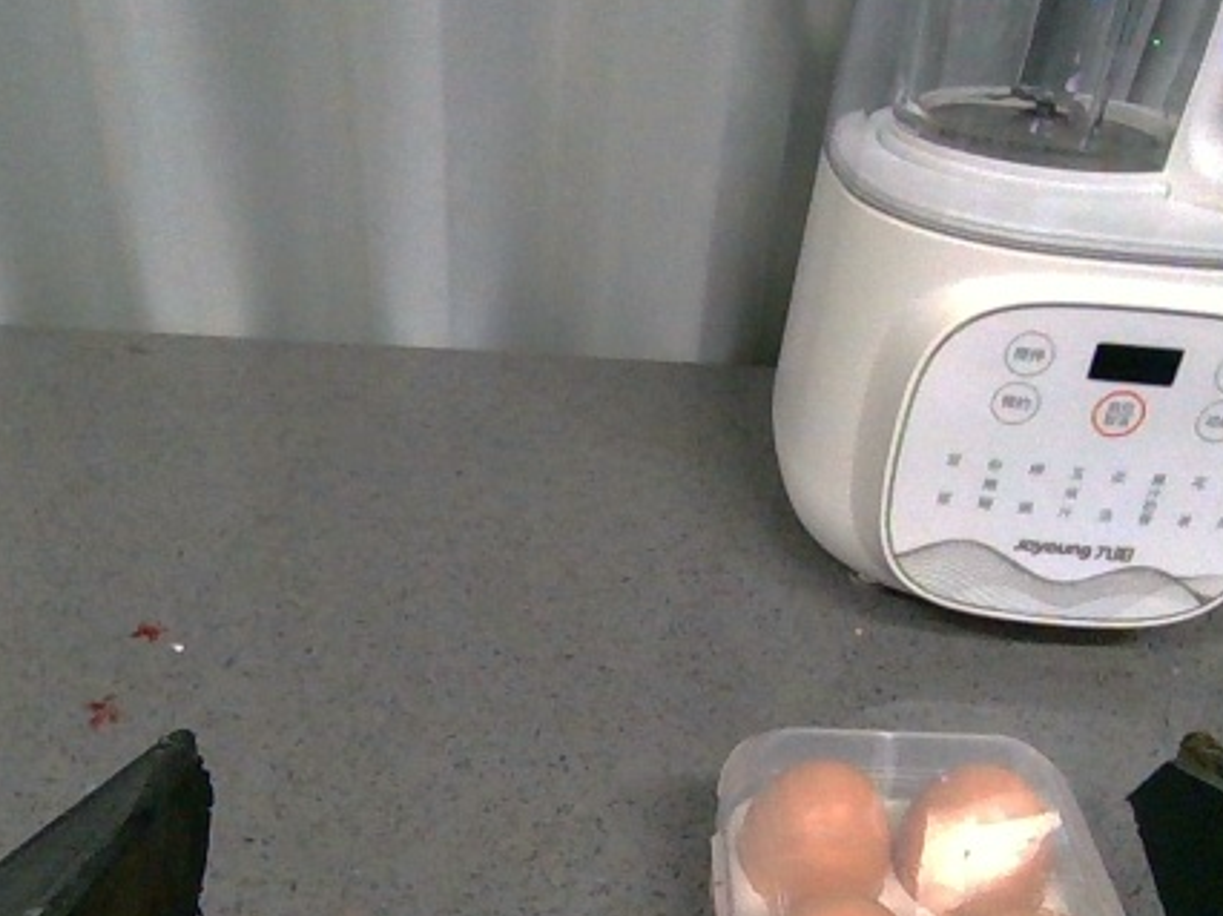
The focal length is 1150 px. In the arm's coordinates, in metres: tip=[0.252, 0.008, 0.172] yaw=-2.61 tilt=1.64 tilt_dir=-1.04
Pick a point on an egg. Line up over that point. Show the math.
Egg: pixel (971, 854)
Where the gripper would land: below the image
Error right in the image ≈ 0.105 m
Error up in the image ≈ 0.160 m
Image right, in the arm's axes = (cos(yaw), sin(yaw)) = (cos(-2.61), sin(-2.61)) = (-0.862, -0.507)
Image up, in the arm's axes = (-sin(yaw), cos(yaw)) = (0.507, -0.862)
Move = error right × image right + error up × image up = 0.105 × (-0.862, -0.507) + 0.160 × (0.507, -0.862) = (-0.009, -0.191) m
New position = tip + move = (0.252, 0.008) + (-0.009, -0.191) = (0.243, -0.183) m
Length of the move = √((-0.009)² + (-0.191)²) = 0.191 m
Already lined up (within 0.02 m)? 0.191 ≥ 0.02, so no
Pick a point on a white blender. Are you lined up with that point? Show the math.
White blender: pixel (1086, 259)
Where the gripper would land: below the image
Error right in the image ≈ 0.167 m
Error up in the image ≈ 0.309 m
Image right, in the arm's axes = (cos(yaw), sin(yaw)) = (cos(-2.61), sin(-2.61)) = (-0.862, -0.507)
Image up, in the arm's axes = (-sin(yaw), cos(yaw)) = (0.507, -0.862)
Move = error right × image right + error up × image up = 0.167 × (-0.862, -0.507) + 0.309 × (0.507, -0.862) = (0.013, -0.351) m
New position = tip + move = (0.252, 0.008) + (0.013, -0.351) = (0.265, -0.343) m
Length of the move = √(0.013² + (-0.351)²) = 0.351 m
Lined up (within 0.02 m)? 0.351 ≥ 0.02, so no
